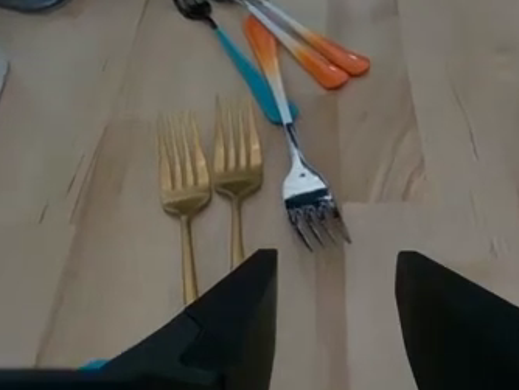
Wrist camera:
Which of the thin gold handle at pixel [190, 278] or the blue-handled fork at pixel [190, 0] would a wiper moving downward from the image's top border reach sooner?
the blue-handled fork

Answer true or false: in the wrist camera view, the gripper is to the right of the thin gold handle at pixel [190, 278].
true

If the camera were pointing due north, would the silver fork at pixel [314, 218] be west or east of the blue-handled fork at pixel [190, 0]?
east

Sweeping the blue-handled fork at pixel [190, 0] closer to the silver fork at pixel [314, 218]: fingers go on which side of the blue-handled fork at pixel [190, 0], left or right, in the camera view?
left

